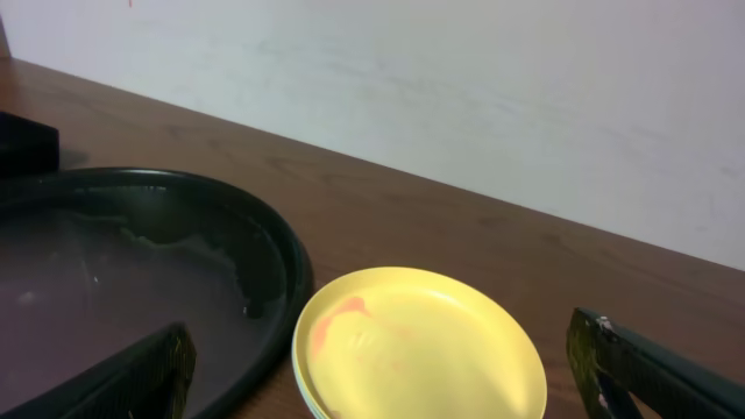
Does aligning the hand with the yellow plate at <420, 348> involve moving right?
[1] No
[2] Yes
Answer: 2
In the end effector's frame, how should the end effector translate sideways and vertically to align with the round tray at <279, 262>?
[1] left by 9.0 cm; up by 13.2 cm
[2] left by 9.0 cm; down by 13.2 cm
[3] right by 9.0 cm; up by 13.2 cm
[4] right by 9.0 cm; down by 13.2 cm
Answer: 2
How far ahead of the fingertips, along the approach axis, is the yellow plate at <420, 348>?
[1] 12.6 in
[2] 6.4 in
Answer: 2
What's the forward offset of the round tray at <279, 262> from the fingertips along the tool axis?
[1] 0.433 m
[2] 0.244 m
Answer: 2
